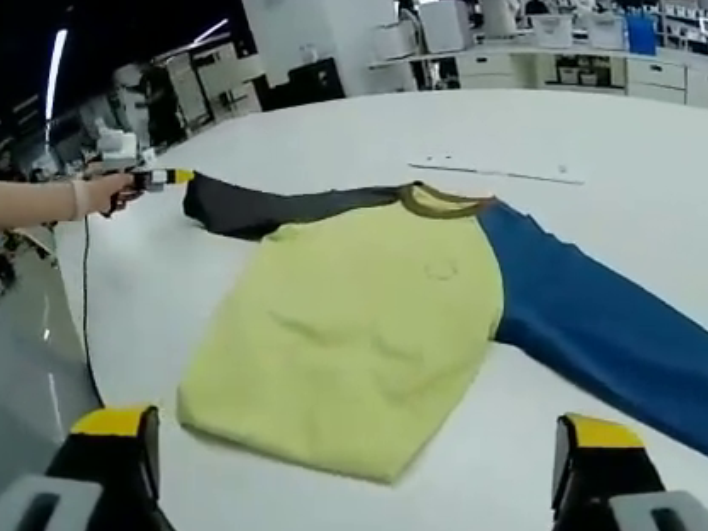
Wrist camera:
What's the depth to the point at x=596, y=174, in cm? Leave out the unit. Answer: 41.7
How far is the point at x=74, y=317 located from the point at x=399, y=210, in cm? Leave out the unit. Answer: 57.6
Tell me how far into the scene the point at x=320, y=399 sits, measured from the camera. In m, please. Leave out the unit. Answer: 0.258
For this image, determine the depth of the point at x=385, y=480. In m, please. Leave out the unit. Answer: 0.200
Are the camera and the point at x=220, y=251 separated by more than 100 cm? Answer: Nope
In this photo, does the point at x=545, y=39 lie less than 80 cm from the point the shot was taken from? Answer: Nope
